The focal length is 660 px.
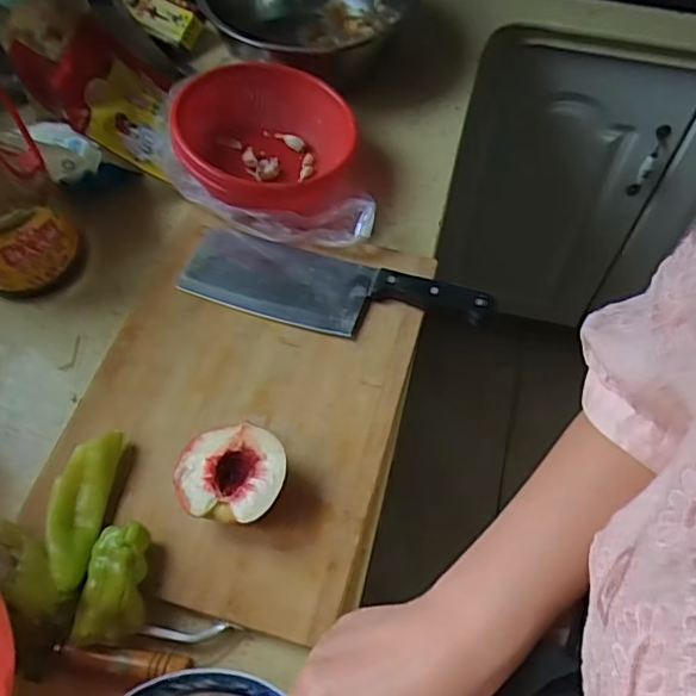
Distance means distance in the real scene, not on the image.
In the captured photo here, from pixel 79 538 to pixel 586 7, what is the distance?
751mm

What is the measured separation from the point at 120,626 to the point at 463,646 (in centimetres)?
25.3

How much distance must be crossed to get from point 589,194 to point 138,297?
0.887 m

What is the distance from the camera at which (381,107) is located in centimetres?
70.2

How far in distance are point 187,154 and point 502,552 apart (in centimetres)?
42.4

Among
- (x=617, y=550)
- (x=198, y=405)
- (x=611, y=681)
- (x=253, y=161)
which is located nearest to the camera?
(x=611, y=681)

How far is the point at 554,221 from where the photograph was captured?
1256 mm

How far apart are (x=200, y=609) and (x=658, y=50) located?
0.742 meters

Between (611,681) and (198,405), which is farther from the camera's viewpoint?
(198,405)

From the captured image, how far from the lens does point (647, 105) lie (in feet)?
2.852

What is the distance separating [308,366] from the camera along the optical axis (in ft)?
1.832

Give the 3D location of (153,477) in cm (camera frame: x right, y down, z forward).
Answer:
(-15.0, 9.9, 50.9)

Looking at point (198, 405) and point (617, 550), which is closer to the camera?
point (617, 550)

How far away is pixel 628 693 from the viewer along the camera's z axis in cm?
19.2

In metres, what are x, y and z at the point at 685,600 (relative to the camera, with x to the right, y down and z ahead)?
(0.091, 0.068, 0.178)

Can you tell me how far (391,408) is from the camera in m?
0.547

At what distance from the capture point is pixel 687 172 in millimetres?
1074

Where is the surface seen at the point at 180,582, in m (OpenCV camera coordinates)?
(-0.120, 0.168, 0.476)

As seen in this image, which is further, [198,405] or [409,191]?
[409,191]

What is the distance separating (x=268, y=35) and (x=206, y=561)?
542mm

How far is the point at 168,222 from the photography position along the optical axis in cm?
63.3

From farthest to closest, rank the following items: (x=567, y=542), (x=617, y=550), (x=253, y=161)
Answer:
(x=253, y=161) > (x=567, y=542) > (x=617, y=550)

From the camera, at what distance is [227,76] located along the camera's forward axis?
1.976 feet
